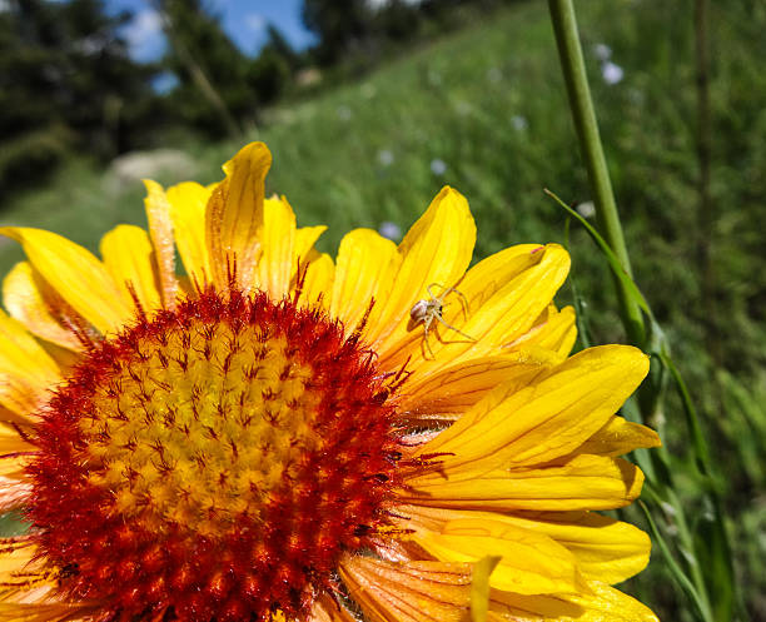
- distance camera to the small pale spider @ [434, 312]: 3 in.
- the yellow petal @ [567, 530] tip-to-tip length: 1 in.
